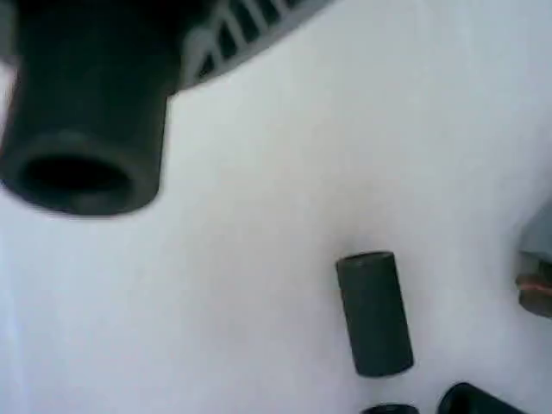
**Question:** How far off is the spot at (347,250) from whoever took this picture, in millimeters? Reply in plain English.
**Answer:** The estimated depth of the spot at (347,250) from the camera is 246 mm.

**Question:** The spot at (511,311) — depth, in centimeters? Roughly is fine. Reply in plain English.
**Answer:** The range from the camera to the spot at (511,311) is 23 cm.

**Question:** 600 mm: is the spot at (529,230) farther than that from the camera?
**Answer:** Nope.

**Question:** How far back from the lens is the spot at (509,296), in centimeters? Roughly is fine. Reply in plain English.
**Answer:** The spot at (509,296) is at a depth of 23 cm.

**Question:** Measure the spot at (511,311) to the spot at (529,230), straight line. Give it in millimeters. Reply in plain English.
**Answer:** The distance from the spot at (511,311) to the spot at (529,230) is 49 mm.

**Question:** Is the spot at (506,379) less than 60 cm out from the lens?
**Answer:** Yep.

